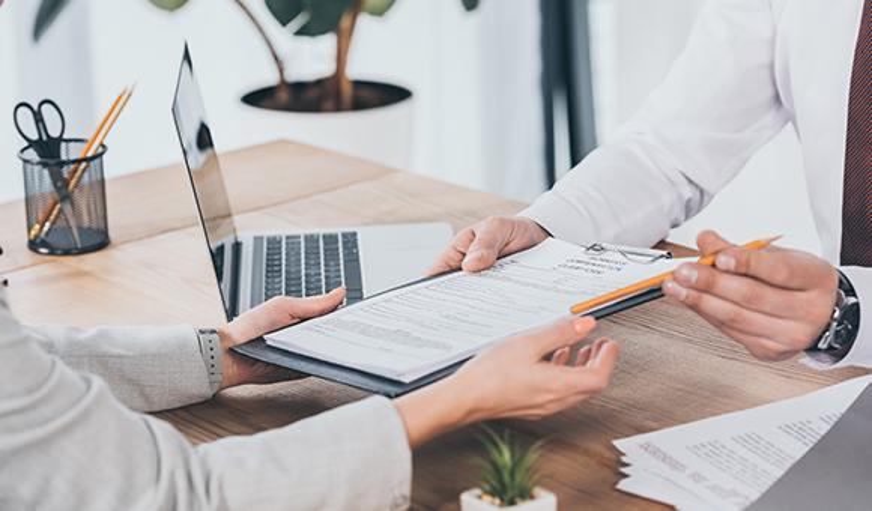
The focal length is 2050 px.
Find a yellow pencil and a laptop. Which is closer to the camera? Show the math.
Yellow pencil: pixel (657, 280), depth: about 150.0 cm
Laptop: pixel (290, 251), depth: about 188.7 cm
Compare the depths: 150.0 < 188.7
Closer: yellow pencil
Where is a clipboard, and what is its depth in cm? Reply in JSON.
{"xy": [448, 370], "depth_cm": 145.6}
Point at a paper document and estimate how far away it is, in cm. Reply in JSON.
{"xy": [462, 311], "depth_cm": 155.1}
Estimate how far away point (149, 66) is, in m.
2.782
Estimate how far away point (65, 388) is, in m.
1.305
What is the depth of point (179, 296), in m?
1.803
